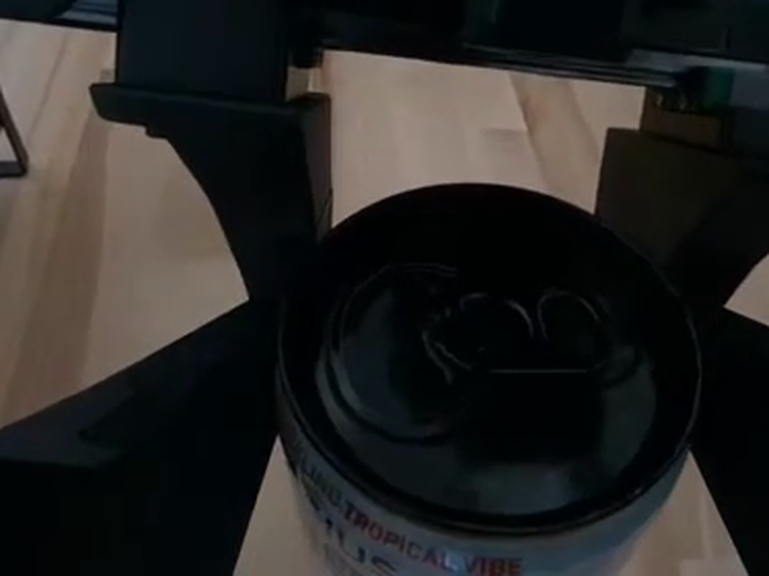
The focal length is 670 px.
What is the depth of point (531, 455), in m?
0.078
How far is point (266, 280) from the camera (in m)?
0.106
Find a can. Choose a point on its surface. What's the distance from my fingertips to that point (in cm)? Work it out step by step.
Where the fingertips would meet: at (487, 329), depth ≈ 11.0 cm
Can: at (492, 352), depth ≈ 8.6 cm
Ahead = object depth - fingertip depth = 8.6 - 11.0 = -2.4 cm
Right of the fingertips ≈ -0.2 cm
Down from the fingertips ≈ -0.1 cm
Total distance = √(ahead² + right² + down²) = √((-2.4)² + (-0.2)² + (-0.1)²) = 2.4 cm
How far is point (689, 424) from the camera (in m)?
0.082
